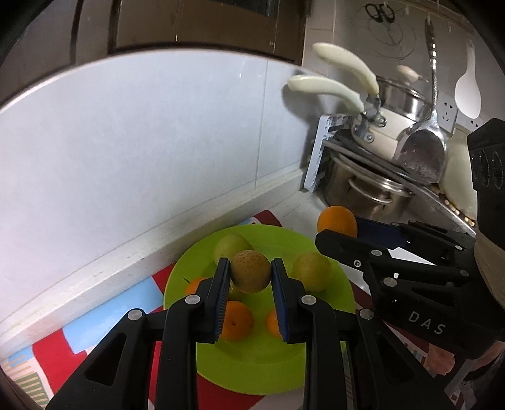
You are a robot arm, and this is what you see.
[request] How much jaw opening does the brownish-green fruit near [251, 273] require (inches)?
[reply] Approximately 0.9 in
[request] Can you tell how far the brownish-green fruit near [251, 273] is from the camera (inches)?
[reply] Approximately 4.1 in
[request] farther from camera: the green plate or the steel pot near [374, 197]?
[reply] The steel pot
